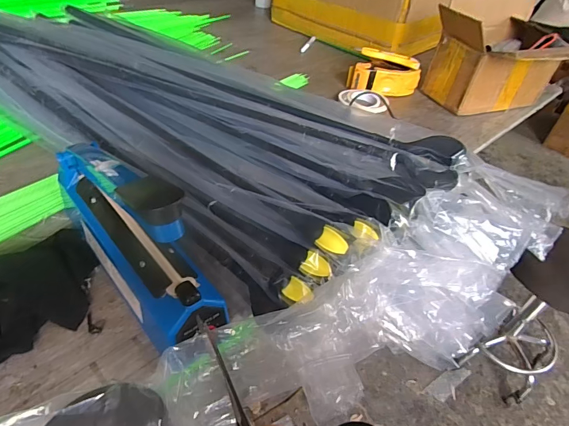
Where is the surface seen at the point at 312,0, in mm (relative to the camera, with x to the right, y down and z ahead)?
(78, -587, 1087)

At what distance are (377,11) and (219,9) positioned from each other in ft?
1.960

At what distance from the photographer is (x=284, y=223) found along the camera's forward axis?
0.434 meters

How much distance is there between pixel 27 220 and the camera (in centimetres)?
48.8

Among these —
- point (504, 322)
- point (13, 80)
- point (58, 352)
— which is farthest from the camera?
point (504, 322)

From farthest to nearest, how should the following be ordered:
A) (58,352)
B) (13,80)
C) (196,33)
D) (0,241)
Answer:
(196,33), (13,80), (0,241), (58,352)

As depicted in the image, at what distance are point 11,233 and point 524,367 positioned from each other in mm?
1308

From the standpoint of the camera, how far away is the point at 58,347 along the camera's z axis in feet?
1.225

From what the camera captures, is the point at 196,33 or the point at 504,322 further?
the point at 504,322

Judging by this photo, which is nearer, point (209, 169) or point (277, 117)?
point (209, 169)

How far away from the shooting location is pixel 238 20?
1232 mm

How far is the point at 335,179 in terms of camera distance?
0.479 m

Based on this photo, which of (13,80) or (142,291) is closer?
(142,291)

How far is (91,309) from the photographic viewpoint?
1.335ft

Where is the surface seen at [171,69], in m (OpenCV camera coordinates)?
(-0.197, -0.247, 0.671)

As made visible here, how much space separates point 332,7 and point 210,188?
2.659 feet

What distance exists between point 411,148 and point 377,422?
894 mm

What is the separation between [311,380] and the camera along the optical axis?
388mm

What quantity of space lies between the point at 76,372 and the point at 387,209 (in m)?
0.375

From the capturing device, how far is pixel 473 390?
113.4cm

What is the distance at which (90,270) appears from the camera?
1.455 ft

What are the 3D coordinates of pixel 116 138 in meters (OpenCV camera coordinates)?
(-0.244, -0.107, 0.551)

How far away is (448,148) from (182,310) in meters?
0.394
